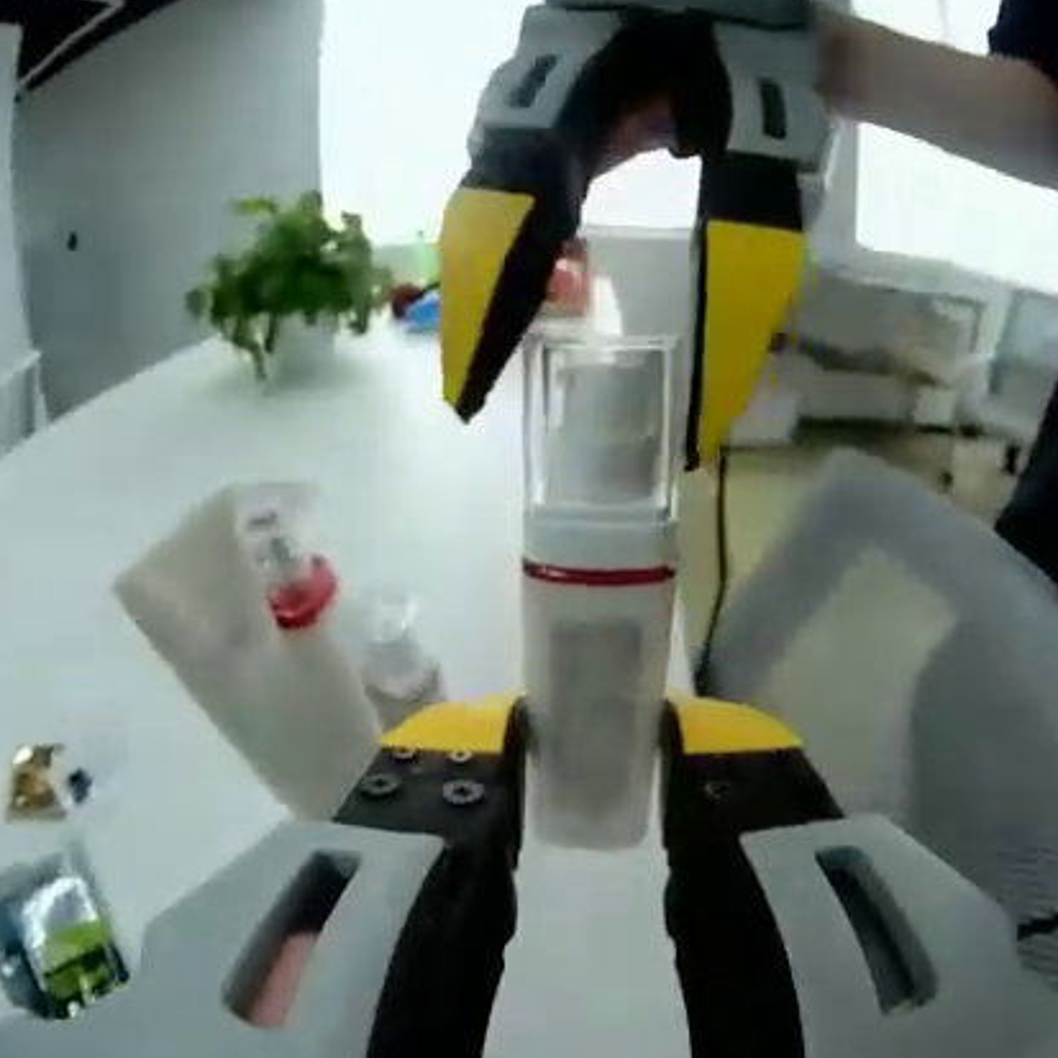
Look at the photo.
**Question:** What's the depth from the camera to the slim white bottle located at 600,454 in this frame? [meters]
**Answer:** 0.089 meters

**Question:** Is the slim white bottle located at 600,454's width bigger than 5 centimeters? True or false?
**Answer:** False

